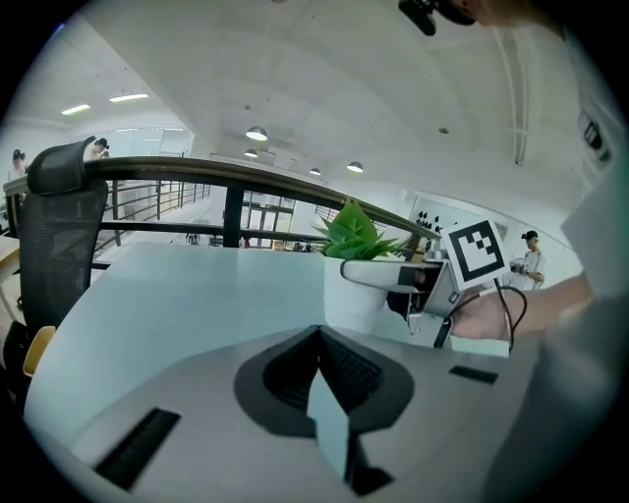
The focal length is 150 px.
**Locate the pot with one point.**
x=352, y=294

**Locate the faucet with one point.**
Not in view.

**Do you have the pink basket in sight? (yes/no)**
No.

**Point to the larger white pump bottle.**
Not in frame.

